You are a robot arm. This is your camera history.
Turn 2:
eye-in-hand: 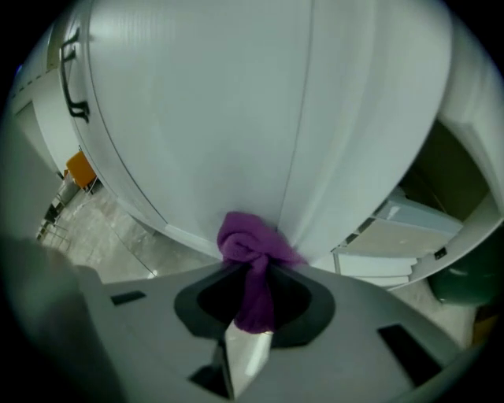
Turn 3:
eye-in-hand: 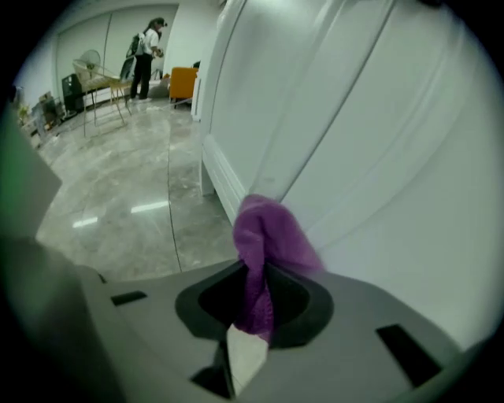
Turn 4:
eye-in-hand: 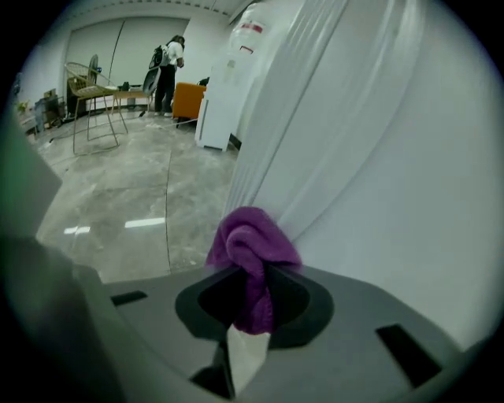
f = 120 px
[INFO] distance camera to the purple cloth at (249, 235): 0.10 metres
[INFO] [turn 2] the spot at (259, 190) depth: 0.06 metres
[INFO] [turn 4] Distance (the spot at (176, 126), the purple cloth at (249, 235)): 1.73 metres
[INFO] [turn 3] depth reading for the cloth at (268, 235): 0.10 metres
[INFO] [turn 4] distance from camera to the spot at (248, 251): 0.10 metres
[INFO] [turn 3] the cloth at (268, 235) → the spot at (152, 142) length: 0.92 metres
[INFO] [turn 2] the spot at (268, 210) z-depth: 0.08 metres
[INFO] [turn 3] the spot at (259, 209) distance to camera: 0.10 metres
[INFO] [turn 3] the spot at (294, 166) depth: 0.08 metres
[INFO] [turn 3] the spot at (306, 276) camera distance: 0.07 metres
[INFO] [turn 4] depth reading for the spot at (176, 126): 1.18 metres
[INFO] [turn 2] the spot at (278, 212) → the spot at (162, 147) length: 0.08 metres
